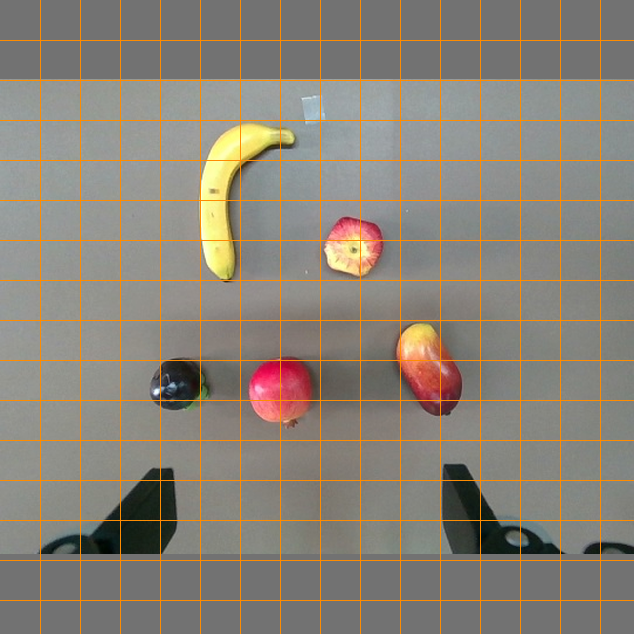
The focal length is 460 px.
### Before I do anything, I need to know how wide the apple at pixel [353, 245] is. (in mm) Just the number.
63

